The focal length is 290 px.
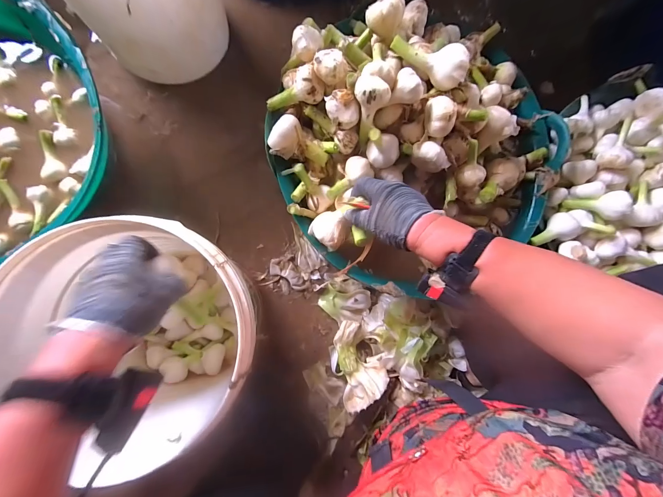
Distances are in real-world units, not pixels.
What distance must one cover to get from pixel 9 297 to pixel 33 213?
0.926 ft

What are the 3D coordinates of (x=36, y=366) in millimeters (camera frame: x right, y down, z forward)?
(-207, 83, 200)

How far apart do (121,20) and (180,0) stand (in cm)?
10.0

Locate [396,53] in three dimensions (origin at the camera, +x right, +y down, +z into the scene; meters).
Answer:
(0.097, -0.289, 0.426)

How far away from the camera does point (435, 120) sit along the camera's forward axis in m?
0.409

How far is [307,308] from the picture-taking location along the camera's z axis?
24.58 inches

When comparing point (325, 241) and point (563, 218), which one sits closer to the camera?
point (325, 241)

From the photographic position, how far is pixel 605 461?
0.173m

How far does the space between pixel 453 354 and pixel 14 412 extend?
0.611 m

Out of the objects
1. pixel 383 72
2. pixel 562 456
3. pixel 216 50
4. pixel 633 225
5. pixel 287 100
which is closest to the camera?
pixel 562 456

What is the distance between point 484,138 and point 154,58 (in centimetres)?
61.0

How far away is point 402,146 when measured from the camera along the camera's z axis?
1.450 ft

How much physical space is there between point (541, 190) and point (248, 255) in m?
0.587

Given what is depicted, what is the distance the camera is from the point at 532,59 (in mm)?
724

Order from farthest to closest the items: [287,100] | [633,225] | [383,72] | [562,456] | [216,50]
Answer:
[216,50] > [633,225] > [287,100] > [383,72] > [562,456]

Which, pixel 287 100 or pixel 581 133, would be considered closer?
pixel 287 100

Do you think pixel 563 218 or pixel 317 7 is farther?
pixel 317 7

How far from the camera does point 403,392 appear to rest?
590 millimetres

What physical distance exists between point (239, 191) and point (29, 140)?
37.0 cm

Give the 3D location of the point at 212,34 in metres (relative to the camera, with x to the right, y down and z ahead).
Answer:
(-0.241, -0.433, 0.580)

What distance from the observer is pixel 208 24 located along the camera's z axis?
54.9cm

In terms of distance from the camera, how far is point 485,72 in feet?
1.700

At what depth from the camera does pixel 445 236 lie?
0.320 metres
